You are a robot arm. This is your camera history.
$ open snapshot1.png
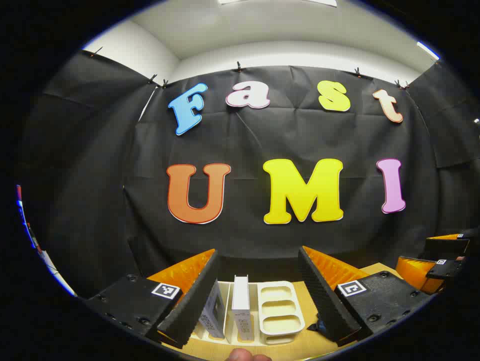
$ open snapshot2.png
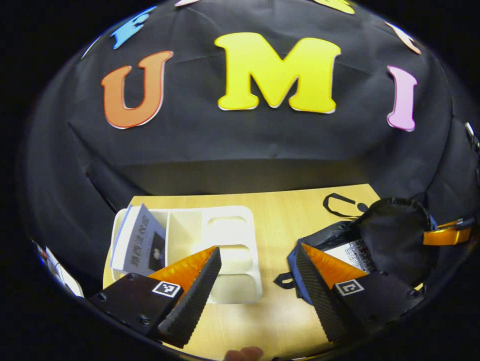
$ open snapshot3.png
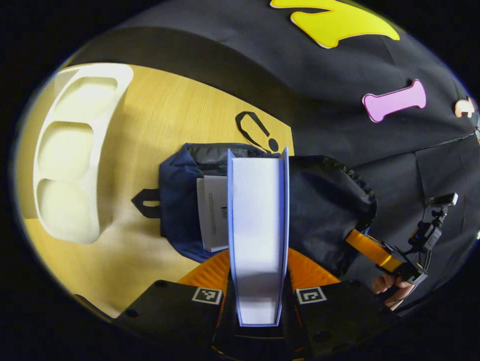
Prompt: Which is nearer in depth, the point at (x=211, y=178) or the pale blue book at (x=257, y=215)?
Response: Should be the pale blue book at (x=257, y=215).

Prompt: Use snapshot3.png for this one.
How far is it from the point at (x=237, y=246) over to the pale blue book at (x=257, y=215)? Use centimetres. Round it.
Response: Close to 3 centimetres.

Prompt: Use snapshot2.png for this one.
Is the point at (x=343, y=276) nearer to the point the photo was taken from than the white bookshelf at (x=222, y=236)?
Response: yes

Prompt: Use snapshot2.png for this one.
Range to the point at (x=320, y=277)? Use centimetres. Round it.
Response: 8 centimetres from the camera.

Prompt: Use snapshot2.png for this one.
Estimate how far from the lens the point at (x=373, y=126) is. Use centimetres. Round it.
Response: 35 centimetres, roughly.

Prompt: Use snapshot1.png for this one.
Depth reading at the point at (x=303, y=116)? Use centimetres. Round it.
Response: It's about 58 centimetres away.

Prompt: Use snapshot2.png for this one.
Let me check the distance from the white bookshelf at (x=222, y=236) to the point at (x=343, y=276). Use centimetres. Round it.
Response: That's roughly 23 centimetres.

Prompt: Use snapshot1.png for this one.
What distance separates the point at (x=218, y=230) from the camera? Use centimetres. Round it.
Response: Approximately 58 centimetres.

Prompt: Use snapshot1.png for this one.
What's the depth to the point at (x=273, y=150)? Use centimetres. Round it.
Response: Approximately 58 centimetres.

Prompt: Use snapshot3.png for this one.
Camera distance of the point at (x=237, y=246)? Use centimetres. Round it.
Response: Roughly 11 centimetres from the viewpoint.

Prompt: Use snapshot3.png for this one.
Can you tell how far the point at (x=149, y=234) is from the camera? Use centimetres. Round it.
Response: The camera is 22 centimetres from the point at (x=149, y=234).

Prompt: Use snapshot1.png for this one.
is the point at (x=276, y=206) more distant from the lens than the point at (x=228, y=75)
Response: no

